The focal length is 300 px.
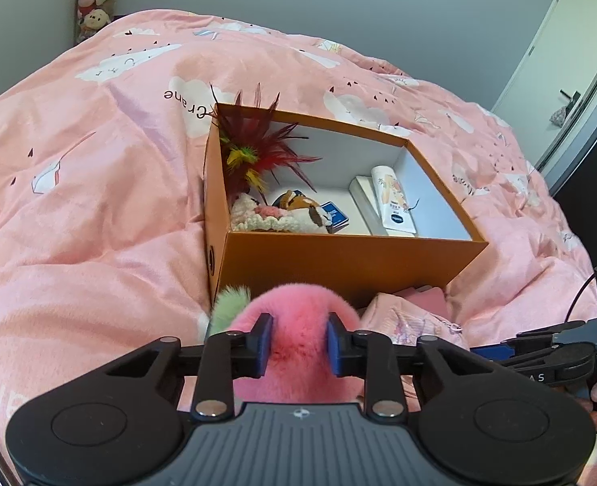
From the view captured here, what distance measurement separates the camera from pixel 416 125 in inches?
25.41

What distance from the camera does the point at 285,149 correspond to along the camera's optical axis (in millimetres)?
352

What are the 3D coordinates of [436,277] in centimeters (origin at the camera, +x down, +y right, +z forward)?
(3.8, 15.4, 30.9)

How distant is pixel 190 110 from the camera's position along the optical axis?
14.67 inches

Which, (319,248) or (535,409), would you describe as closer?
(535,409)

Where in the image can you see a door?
(560, 72)

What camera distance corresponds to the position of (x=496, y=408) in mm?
49

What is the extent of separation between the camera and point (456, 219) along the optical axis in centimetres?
32.2

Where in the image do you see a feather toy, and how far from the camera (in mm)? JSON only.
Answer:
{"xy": [255, 152], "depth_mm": 315}

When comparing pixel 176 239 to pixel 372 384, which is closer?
pixel 372 384

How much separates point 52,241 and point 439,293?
39.6cm

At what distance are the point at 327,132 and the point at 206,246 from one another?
0.672ft

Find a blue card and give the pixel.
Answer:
[335,215]

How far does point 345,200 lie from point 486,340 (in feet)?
0.857

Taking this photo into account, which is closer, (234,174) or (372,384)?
(372,384)

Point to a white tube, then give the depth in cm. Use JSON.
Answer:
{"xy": [392, 197], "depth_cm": 38.4}

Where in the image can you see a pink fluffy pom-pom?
(299, 318)

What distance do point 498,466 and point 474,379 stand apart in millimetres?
29

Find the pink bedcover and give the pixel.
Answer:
(97, 180)

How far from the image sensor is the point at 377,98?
2.017ft

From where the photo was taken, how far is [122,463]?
3.8cm

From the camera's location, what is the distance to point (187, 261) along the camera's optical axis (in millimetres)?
264

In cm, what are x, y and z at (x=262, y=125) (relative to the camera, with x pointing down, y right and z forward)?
(-13.5, -4.2, 32.5)
